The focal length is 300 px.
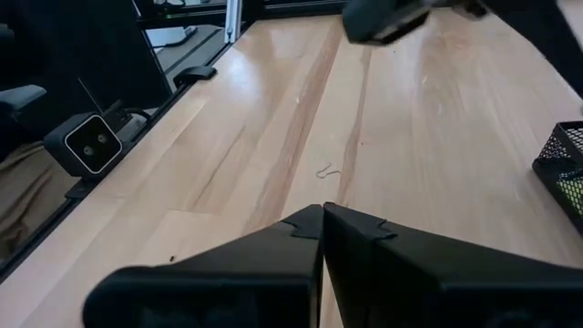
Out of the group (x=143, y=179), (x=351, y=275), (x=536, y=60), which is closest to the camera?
(x=351, y=275)

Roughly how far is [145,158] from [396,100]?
0.262 meters

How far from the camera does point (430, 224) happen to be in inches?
7.65

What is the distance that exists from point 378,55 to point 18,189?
67.3cm

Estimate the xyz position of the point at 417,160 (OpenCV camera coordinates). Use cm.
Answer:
(10.1, -0.3, 23.8)

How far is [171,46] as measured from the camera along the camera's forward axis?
9.349ft

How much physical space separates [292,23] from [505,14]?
17.58 inches

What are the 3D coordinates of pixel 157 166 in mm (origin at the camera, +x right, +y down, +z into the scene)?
(-131, 1, 283)

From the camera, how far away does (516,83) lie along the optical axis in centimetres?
29.4

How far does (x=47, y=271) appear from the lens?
212 millimetres

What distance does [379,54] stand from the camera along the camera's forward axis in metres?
0.387

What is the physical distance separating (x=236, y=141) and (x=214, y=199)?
7.5 cm

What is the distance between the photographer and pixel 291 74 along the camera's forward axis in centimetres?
38.0

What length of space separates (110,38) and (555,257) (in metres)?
1.997

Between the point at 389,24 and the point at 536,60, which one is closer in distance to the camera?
the point at 389,24

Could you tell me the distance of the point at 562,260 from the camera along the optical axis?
16.6 cm

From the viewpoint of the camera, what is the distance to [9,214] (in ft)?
1.710

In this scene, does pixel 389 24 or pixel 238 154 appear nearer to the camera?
pixel 389 24

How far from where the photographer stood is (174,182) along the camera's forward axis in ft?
0.861

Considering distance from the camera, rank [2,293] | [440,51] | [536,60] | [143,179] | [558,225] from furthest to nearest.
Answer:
[440,51] → [536,60] → [143,179] → [2,293] → [558,225]

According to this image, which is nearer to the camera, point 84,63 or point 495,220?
point 495,220

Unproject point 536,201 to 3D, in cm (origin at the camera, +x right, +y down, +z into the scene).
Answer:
(16.3, 2.5, 19.5)

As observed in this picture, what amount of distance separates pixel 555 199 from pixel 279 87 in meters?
0.279
